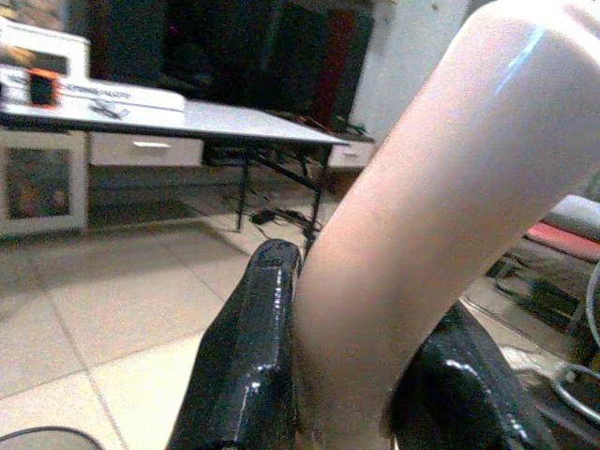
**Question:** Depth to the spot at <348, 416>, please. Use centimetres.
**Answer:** 6.6 centimetres

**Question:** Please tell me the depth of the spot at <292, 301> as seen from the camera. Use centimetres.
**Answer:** 6.9 centimetres

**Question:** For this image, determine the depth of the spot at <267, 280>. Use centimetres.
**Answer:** 7.1 centimetres

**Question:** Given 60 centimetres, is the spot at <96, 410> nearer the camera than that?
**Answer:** no

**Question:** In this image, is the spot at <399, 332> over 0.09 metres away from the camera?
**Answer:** no

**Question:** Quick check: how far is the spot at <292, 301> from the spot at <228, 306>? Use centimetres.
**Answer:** 1.1 centimetres

